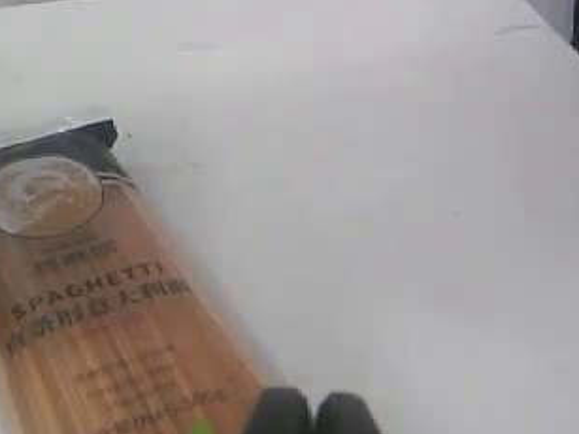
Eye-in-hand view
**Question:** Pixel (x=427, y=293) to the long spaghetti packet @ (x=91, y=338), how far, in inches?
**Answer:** about 5.5 inches

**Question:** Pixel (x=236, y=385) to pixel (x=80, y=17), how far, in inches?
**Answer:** about 16.6 inches

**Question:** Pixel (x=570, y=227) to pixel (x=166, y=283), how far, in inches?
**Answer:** about 7.3 inches

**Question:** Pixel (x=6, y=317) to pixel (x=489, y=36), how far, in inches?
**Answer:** about 14.5 inches

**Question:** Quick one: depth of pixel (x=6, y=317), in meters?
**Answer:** about 0.360 meters

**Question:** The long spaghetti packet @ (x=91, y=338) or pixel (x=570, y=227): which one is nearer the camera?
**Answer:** the long spaghetti packet @ (x=91, y=338)

